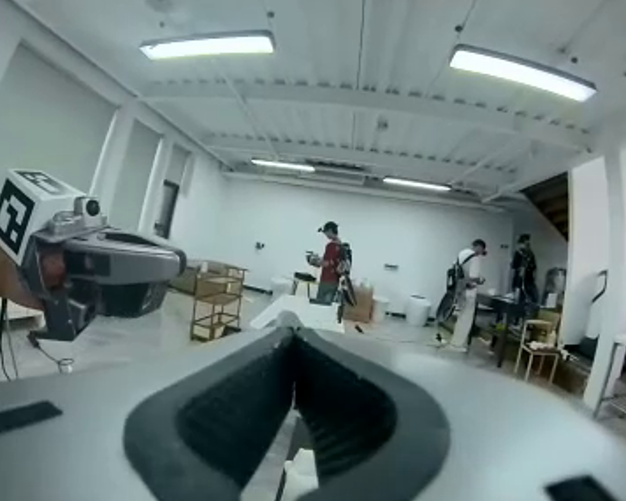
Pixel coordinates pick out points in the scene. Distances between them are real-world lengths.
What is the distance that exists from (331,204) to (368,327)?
2370mm

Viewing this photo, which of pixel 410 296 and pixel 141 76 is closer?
pixel 141 76

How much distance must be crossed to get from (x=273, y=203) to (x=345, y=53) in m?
3.47

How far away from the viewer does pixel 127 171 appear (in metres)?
3.23

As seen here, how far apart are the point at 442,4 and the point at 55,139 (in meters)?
3.89

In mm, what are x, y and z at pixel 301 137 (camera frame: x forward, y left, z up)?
(4045, 179, 1837)

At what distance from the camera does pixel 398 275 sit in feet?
17.07

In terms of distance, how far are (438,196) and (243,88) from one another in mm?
4022

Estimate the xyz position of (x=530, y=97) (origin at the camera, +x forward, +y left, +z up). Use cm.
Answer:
(190.1, -217.4, 138.9)

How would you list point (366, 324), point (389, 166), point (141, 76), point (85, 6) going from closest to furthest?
point (85, 6) < point (141, 76) < point (389, 166) < point (366, 324)

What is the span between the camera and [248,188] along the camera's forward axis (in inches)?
199.96

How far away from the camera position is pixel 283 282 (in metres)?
5.02

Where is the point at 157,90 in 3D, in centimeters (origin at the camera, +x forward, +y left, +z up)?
(266.6, 202.1, 200.1)

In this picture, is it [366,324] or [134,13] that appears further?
[366,324]

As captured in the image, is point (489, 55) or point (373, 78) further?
point (373, 78)

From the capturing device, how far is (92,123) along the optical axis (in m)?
2.41

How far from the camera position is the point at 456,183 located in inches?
178.17

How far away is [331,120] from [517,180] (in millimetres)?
3239

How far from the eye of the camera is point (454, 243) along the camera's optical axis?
5012mm

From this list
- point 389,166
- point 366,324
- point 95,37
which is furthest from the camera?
point 366,324

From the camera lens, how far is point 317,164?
473.2cm

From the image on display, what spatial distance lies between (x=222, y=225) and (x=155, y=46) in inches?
156.32

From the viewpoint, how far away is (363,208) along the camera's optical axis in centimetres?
501.2
